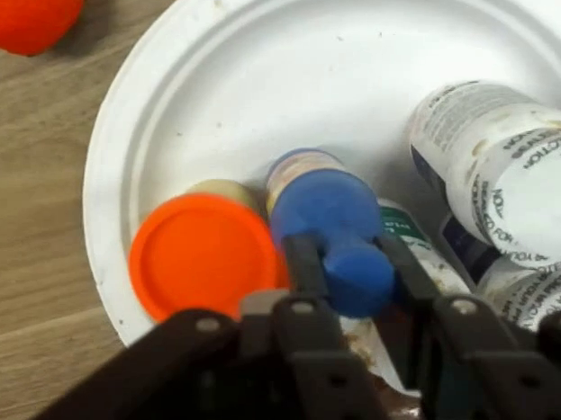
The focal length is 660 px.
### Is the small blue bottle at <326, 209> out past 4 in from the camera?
Yes

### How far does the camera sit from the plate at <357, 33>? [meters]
Maybe 0.25 m.

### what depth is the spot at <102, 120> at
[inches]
10 in or so.

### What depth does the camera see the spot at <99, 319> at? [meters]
I'd say 0.29 m.

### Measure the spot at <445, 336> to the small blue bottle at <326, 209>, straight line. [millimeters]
Best guess: 61 mm.

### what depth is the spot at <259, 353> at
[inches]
Maybe 5 in.

